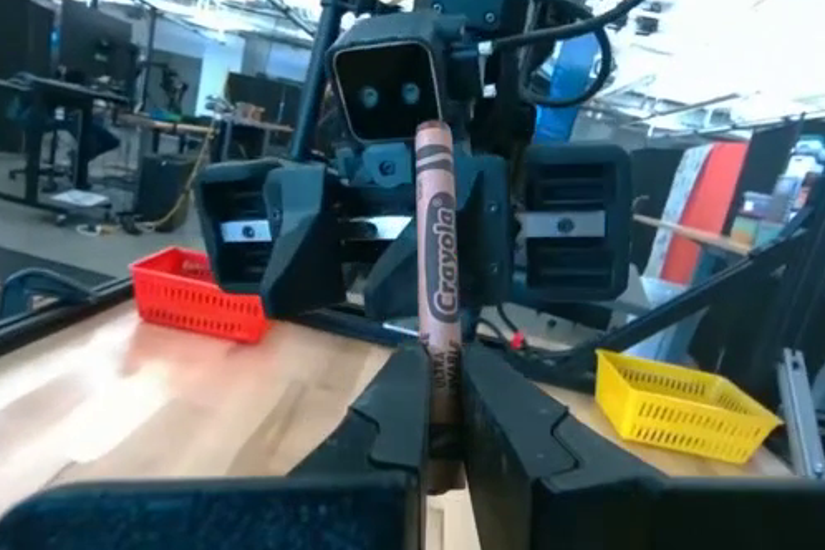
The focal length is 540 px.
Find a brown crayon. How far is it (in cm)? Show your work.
Location: (436, 194)
Opposite edges: (431, 121), (446, 489)
Apparent span = √((446 − 431)² + (489 − 121)²) = 368 px
Physical span ≈ 7.3 cm
Depth = focal length × physical span / apparent span = 540 × 7.3 / 368 = 10.7 cm
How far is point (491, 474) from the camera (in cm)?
7.4
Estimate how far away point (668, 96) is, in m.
4.05
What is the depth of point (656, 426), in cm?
51.4
